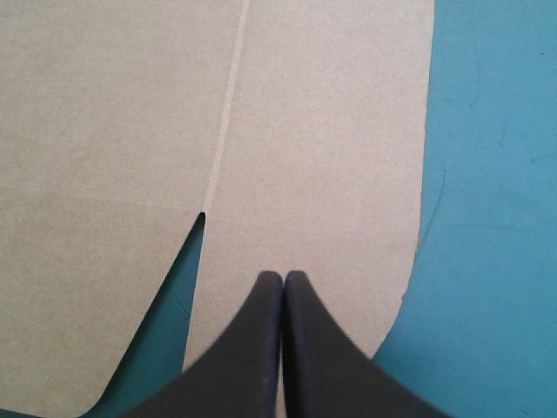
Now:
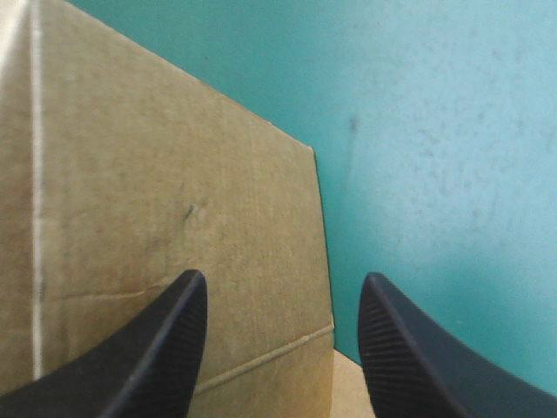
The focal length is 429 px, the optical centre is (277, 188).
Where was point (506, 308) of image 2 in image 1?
out of view
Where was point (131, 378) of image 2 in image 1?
on the gripper
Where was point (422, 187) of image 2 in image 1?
out of view
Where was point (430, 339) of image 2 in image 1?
on the gripper
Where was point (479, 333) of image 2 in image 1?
out of view
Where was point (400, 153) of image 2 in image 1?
out of view
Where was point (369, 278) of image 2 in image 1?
on the gripper
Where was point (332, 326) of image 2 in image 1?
out of view
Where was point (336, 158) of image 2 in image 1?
out of view
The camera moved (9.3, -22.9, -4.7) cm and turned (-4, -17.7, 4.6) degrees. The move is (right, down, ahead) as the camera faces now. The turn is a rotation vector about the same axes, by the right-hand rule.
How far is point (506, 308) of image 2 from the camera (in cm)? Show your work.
In image 1: out of view, so can't triangulate
Depth by eye ≈ 21.5 cm
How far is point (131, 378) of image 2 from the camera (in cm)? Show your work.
In image 1: it moves with the camera, so can't triangulate
Depth by eye ≈ 6.9 cm
